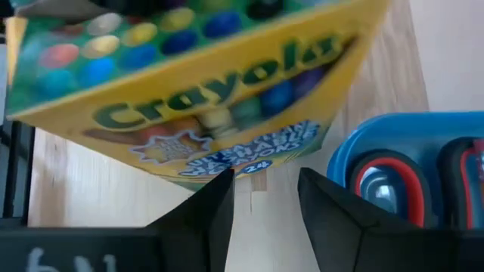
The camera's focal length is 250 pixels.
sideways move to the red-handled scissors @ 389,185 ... Right by 6.5 cm
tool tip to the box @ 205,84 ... 7.0 cm
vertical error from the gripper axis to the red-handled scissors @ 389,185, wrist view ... Down by 1.1 cm
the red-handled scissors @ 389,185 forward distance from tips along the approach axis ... 1.4 cm
